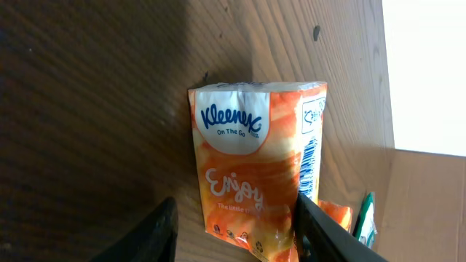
In order to align with the barcode, should the arm translate left or right?
(1) left (2) right
Answer: 2
Estimate the distance from the fingertips to the orange Kleenex packet seen at (256, 119).
(1) 68 millimeters (2) 42 millimeters
Answer: 2
Compute the up-down displacement of the barcode from the gripper's pointing axis in the gripper's own frame.
(1) down: 22 millimeters (2) up: 22 millimeters
Answer: 2
